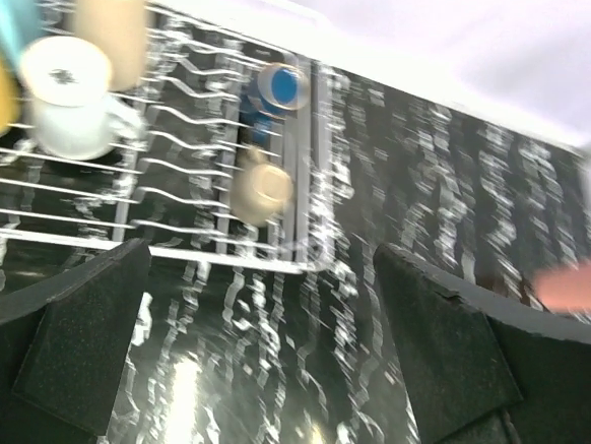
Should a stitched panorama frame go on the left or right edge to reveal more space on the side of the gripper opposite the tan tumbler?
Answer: right
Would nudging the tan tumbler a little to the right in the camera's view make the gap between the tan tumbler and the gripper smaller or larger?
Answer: smaller
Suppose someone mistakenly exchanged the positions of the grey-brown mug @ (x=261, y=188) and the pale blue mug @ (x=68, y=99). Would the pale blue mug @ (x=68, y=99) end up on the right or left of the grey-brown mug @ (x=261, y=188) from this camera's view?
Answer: right
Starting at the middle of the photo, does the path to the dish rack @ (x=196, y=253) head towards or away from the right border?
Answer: away from
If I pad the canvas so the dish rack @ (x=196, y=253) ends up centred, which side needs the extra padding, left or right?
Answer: left
